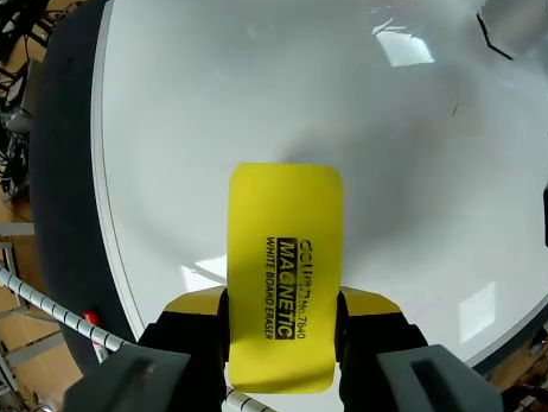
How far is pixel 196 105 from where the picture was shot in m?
0.190

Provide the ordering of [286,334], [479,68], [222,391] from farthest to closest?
1. [479,68]
2. [286,334]
3. [222,391]

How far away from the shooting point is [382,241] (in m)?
0.178

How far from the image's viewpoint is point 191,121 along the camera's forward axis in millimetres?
190

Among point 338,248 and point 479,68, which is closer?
point 338,248

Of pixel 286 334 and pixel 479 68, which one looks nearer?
pixel 286 334

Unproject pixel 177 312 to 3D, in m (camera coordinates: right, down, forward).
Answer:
(-0.034, 0.038, 0.077)

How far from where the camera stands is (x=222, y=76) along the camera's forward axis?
189 millimetres

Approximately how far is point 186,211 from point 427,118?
21.5 cm

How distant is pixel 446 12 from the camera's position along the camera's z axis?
0.559 ft

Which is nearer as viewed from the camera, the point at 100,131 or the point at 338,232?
the point at 338,232

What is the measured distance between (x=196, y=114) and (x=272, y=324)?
0.169 metres

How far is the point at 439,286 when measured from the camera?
6.80 inches

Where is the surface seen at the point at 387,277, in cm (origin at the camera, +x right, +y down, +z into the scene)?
(8.8, 5.8, 17.7)

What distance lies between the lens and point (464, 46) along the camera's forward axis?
170mm

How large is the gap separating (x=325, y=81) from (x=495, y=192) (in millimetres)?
193

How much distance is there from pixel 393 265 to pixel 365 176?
74 mm

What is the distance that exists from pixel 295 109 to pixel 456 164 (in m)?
0.147

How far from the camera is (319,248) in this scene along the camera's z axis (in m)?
0.095

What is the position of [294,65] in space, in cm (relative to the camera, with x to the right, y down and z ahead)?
(1.7, -11.6, 18.4)

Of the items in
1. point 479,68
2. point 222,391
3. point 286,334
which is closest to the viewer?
point 222,391

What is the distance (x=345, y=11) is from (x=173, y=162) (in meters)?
0.215

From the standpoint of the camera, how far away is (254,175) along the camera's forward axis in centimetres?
9.8
